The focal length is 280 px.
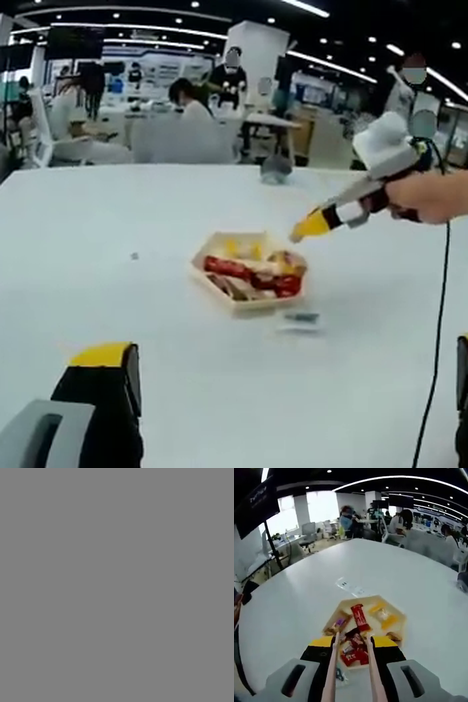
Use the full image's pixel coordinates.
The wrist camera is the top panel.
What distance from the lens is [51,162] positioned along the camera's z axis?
1568 mm

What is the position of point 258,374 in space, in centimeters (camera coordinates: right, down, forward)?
(2.3, 18.1, 33.1)

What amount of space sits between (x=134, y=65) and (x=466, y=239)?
630.6cm

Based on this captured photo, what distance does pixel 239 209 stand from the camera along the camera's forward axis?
771 millimetres

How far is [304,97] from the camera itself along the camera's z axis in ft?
16.437

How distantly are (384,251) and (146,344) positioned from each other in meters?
0.592

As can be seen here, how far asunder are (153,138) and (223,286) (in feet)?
2.743

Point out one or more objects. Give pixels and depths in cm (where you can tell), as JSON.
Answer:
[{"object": "small packet", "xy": [300, 318], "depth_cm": 42.7}, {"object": "cable", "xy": [436, 363]}, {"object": "tray", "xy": [209, 259], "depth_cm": 51.1}]

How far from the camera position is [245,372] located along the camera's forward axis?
0.333 meters

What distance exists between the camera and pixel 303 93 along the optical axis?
16.350 ft

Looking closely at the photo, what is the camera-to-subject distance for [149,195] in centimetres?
78.0

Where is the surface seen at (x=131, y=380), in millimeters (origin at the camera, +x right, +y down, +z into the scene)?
(-40, 53, 90)

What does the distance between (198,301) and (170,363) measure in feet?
0.415

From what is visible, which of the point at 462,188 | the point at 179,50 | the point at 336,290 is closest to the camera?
the point at 462,188

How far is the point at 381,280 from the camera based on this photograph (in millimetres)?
534

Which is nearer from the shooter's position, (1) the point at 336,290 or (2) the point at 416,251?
(1) the point at 336,290

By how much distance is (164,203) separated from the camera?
74.8 centimetres

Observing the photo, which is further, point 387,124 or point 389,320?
point 389,320
